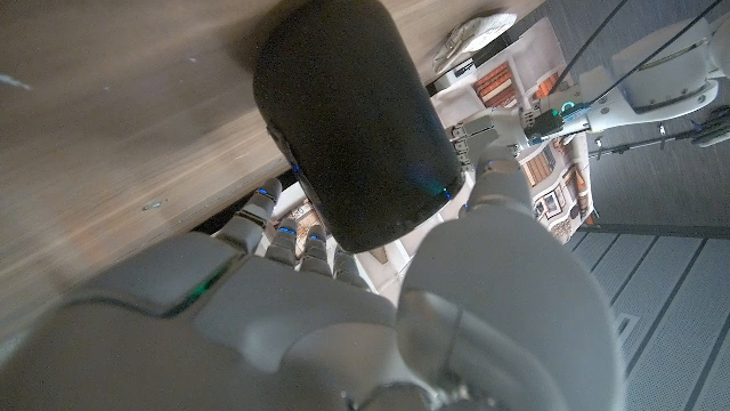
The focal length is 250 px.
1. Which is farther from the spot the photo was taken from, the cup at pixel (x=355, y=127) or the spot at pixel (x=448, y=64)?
The spot at pixel (x=448, y=64) is the farther one.
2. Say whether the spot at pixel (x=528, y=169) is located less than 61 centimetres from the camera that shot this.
no
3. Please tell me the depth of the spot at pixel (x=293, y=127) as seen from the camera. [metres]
The spot at pixel (x=293, y=127) sits about 0.131 metres away.
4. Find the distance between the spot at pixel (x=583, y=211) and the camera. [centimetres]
It's roughly 115.2 centimetres from the lens.
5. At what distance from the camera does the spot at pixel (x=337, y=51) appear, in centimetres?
Estimated at 11.7 centimetres.
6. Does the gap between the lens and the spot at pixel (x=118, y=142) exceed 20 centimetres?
no
